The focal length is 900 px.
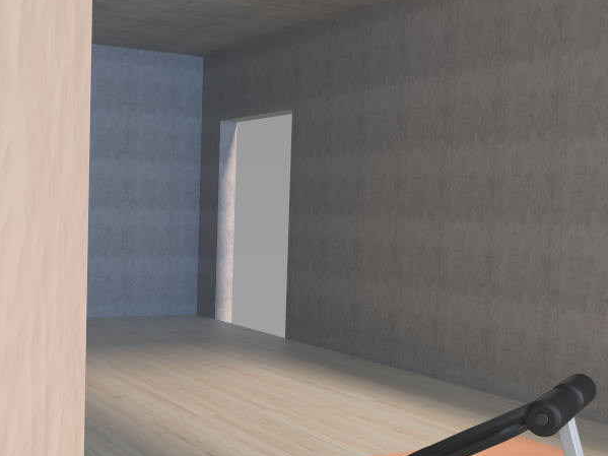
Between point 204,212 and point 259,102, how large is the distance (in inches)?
61.6

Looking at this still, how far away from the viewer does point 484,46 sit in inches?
237

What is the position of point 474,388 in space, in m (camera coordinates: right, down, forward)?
(1.13, 1.07, 6.02)

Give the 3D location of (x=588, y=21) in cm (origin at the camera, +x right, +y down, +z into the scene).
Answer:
(163, -118, 531)

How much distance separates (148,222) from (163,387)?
12.9 feet

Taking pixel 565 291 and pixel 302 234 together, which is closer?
pixel 565 291

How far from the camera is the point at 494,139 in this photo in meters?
5.92

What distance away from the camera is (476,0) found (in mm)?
6101

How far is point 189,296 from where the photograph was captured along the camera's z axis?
9.67 metres

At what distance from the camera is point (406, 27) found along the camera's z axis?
673cm

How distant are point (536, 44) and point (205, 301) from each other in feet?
16.4

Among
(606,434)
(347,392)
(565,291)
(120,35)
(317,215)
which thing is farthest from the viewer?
(120,35)

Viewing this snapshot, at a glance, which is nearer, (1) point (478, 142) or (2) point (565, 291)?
(2) point (565, 291)

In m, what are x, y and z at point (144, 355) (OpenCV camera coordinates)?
(-1.23, 0.99, 6.86)

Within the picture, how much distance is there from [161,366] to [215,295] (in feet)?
9.56

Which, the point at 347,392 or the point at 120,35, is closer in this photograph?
the point at 347,392

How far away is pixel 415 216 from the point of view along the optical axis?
21.6 ft

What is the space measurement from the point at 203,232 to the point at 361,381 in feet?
12.8

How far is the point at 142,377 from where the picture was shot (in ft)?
19.7

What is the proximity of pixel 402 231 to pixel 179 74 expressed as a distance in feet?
12.7

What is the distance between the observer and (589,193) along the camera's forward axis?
207 inches

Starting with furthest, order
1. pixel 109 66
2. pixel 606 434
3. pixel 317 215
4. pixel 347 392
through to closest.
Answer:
pixel 109 66, pixel 317 215, pixel 347 392, pixel 606 434

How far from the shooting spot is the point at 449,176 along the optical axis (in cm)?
629
